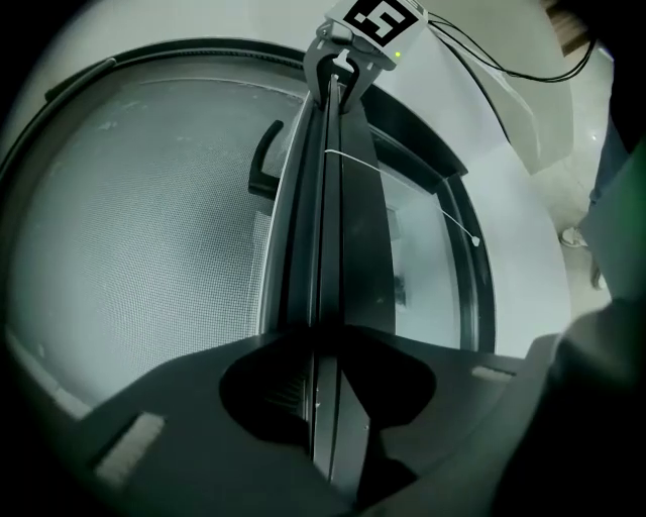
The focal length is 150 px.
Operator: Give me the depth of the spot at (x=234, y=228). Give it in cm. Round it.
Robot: Its depth is about 16 centimeters.
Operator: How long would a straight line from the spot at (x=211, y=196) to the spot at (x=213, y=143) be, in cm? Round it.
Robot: Roughly 11 centimeters.
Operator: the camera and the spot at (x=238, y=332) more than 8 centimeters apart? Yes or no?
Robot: yes
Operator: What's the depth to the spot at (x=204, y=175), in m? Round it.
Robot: Roughly 0.16 meters.
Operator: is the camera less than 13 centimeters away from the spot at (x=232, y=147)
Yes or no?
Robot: no
